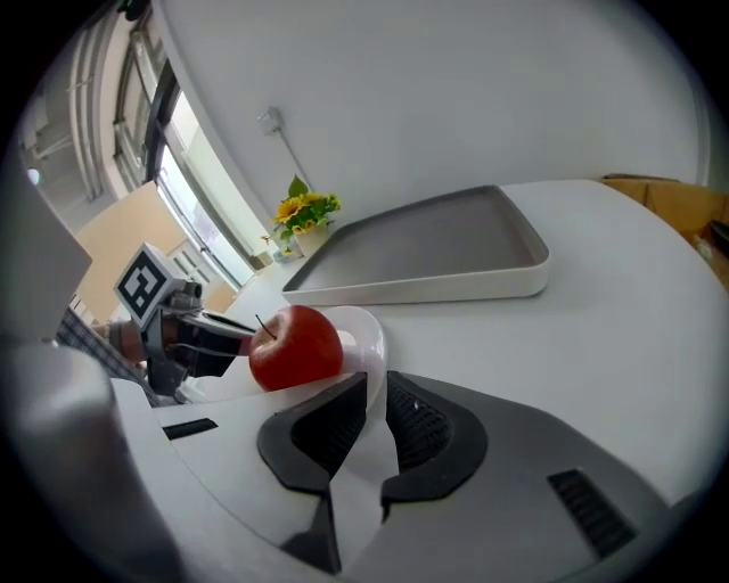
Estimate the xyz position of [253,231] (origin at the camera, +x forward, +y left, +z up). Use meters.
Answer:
(1.311, 1.035, 0.516)

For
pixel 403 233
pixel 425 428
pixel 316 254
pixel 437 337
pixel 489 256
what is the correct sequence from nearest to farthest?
1. pixel 425 428
2. pixel 437 337
3. pixel 489 256
4. pixel 403 233
5. pixel 316 254

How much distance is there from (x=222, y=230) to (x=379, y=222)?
1702 millimetres

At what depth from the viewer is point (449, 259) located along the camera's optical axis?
19.9cm

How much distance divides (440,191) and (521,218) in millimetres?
413

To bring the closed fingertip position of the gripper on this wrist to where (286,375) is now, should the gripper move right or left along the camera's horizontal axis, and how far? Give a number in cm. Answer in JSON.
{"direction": "left", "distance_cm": 5.7}

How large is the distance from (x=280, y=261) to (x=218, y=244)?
1.662 meters

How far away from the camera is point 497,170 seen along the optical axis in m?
0.393

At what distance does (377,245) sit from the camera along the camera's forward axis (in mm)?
311

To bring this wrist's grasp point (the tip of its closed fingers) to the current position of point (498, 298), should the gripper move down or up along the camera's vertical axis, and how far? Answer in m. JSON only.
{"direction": "up", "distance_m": 0.045}

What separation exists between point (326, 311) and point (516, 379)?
8.10 inches

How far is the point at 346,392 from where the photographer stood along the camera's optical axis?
0.083 metres

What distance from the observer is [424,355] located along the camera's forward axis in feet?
0.453

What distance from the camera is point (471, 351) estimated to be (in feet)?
0.398

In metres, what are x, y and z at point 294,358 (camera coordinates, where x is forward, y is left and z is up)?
(0.118, 0.057, -0.051)

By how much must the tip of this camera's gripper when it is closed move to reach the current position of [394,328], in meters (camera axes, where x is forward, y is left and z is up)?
(0.068, -0.032, 0.013)

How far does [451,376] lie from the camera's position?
0.115 m

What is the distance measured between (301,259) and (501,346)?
22.16 inches

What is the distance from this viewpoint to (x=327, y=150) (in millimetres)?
496

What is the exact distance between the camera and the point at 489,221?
21.4 centimetres

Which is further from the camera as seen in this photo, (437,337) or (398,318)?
(398,318)

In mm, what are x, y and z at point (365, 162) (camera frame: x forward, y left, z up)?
(499, 18, 428)

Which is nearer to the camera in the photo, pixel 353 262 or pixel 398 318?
pixel 398 318

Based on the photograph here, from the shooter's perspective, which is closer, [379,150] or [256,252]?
[379,150]

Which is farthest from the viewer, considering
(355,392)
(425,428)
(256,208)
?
(256,208)

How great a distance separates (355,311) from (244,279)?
2.118 m

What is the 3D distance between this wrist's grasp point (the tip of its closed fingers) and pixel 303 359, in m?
0.045
